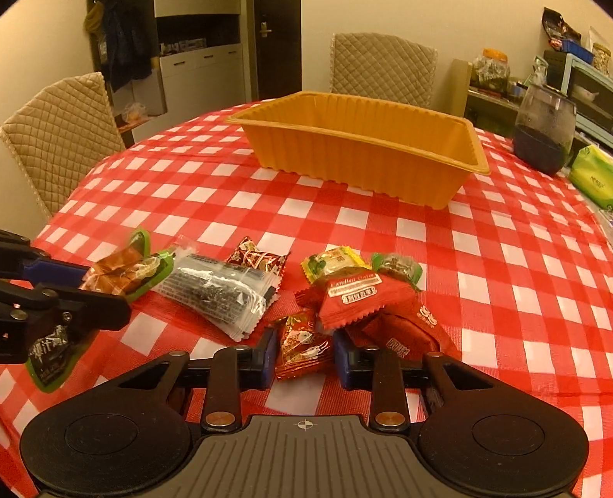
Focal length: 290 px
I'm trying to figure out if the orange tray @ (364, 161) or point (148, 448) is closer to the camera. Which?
Point (148, 448).
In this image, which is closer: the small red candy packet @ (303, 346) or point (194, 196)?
The small red candy packet @ (303, 346).
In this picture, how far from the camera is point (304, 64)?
126.9 centimeters.
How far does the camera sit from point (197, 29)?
202.1 centimeters.
